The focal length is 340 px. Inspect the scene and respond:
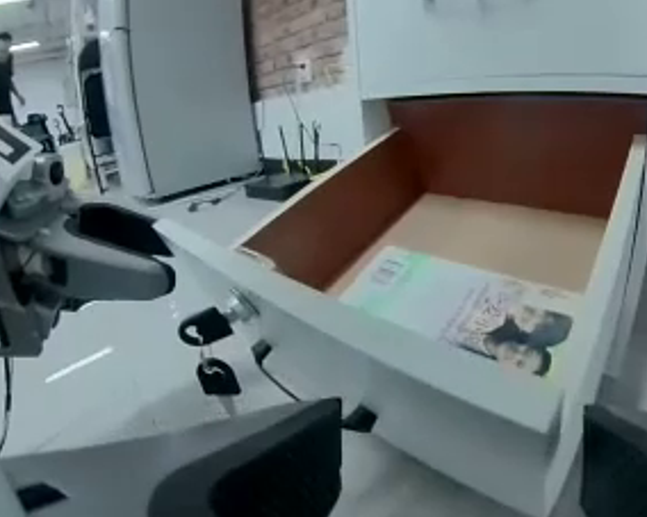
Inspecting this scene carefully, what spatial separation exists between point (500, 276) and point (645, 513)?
24.4cm

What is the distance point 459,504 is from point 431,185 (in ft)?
1.18

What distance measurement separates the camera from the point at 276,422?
85 millimetres

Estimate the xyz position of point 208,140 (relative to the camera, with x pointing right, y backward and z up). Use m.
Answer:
(-0.515, -1.520, 0.495)

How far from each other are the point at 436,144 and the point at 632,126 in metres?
0.23

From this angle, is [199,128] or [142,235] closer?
[142,235]

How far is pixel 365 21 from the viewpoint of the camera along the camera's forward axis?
0.33 metres

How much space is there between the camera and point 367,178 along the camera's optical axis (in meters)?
0.39

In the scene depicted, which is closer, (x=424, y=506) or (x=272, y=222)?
(x=424, y=506)

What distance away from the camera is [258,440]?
2.95 inches

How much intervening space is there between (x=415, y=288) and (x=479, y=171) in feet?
0.56

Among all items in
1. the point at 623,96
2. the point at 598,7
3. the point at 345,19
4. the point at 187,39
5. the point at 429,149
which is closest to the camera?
the point at 598,7

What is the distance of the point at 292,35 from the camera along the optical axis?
4.181 ft

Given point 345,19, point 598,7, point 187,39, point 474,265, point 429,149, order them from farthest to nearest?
1. point 187,39
2. point 345,19
3. point 429,149
4. point 474,265
5. point 598,7

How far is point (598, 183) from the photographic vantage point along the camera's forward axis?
0.828 feet

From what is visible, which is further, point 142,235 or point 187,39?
point 187,39

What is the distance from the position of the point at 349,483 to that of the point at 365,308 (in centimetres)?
14.9

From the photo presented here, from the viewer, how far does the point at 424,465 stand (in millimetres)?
249

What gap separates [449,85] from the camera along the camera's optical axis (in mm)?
278

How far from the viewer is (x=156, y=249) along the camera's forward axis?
31.8cm

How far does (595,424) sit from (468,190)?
0.37 meters

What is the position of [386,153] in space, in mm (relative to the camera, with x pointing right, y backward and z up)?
(70, -399, 125)

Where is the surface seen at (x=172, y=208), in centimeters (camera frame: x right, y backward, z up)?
(-58.1, -136.3, 18.0)
